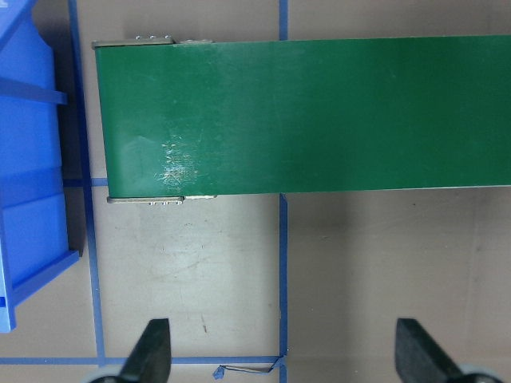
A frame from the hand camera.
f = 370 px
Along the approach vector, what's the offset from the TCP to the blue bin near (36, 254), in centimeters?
22.5
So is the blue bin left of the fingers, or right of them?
left
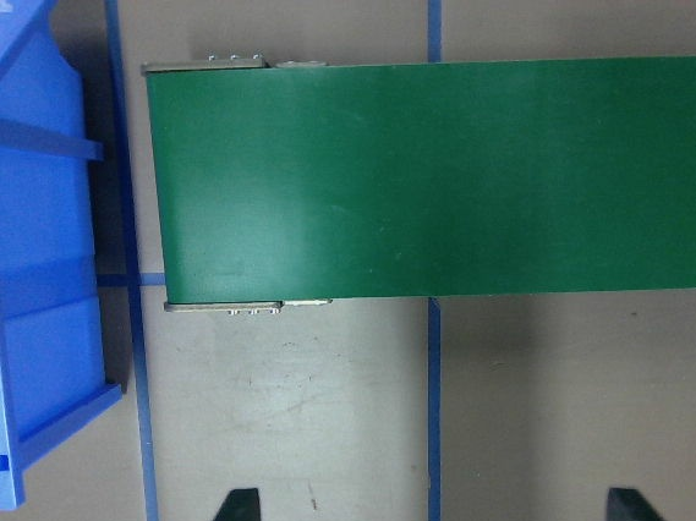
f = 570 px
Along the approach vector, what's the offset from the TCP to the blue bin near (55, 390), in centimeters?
22.5
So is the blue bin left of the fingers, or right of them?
left
